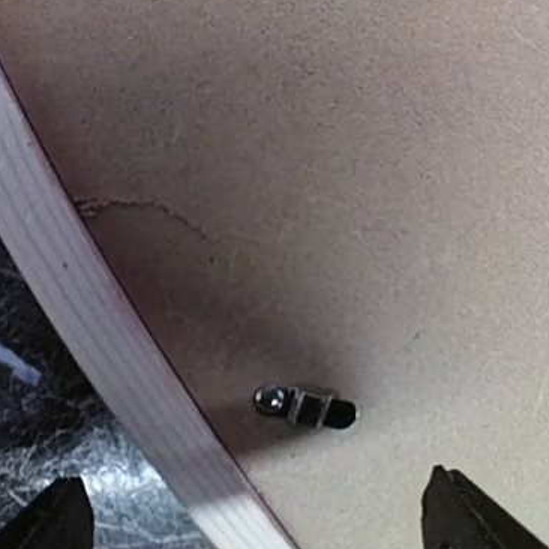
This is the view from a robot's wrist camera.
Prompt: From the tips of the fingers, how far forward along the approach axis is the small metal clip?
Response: Approx. 34mm

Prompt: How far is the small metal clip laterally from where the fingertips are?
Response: Right: 12mm

